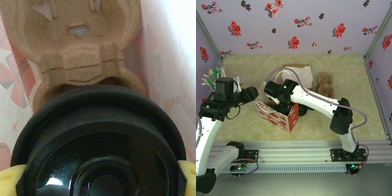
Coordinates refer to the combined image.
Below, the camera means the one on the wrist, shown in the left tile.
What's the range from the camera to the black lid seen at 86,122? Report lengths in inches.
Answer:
3.0 in
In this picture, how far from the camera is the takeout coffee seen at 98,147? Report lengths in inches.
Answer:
3.1 in
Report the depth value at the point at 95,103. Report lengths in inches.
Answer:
3.5 in
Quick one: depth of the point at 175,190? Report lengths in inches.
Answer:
3.5 in
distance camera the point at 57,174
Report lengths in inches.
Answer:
3.1 in
